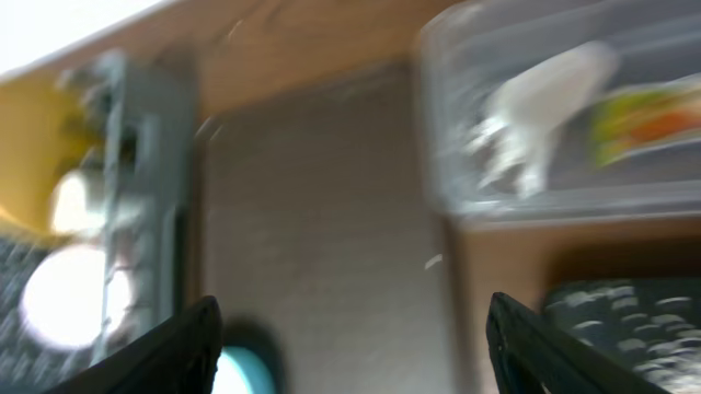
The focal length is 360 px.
Prompt: If the gripper moves 0.4 metres in the direction it points, is it still short of the napkin at 536,115, or not?
Response: No

Prompt: If the end effector should aim straight at the napkin at 536,115, what in-plane move is needed, in metres?
Response: The move is 0.143 metres right and 0.015 metres up.

